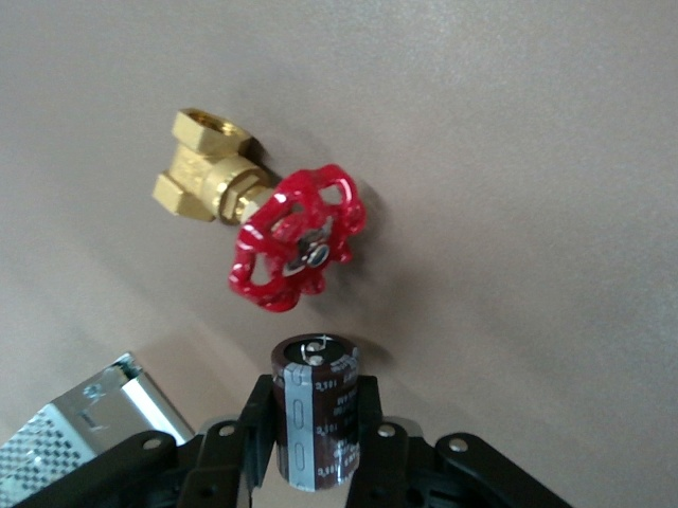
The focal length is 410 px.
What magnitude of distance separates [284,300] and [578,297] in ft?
0.318

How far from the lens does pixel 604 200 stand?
12.5 centimetres

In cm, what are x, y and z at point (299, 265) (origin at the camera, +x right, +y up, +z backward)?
(-1.3, -0.2, -12.4)

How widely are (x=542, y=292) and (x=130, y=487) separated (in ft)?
0.434

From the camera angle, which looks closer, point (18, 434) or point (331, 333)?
point (331, 333)

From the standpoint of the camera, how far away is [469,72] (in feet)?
0.414

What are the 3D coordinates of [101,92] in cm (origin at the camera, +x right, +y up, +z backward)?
(-10.0, 6.9, -16.9)

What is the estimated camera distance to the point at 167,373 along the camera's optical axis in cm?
20.1

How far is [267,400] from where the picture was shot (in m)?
0.140

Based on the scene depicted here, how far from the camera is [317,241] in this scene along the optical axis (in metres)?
0.126

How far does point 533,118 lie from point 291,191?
0.078 m

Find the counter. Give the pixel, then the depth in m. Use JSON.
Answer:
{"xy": [509, 159], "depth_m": 0.130}

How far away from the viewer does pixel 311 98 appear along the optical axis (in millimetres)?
144

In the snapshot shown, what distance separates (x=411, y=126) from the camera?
0.446 feet

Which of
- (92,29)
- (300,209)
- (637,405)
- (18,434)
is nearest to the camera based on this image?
(300,209)

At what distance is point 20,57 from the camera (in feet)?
0.578

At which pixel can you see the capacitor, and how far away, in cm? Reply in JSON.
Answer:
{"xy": [316, 409], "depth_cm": 13.1}

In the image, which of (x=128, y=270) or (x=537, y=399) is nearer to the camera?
(x=537, y=399)

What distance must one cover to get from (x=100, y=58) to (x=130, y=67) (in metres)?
0.015
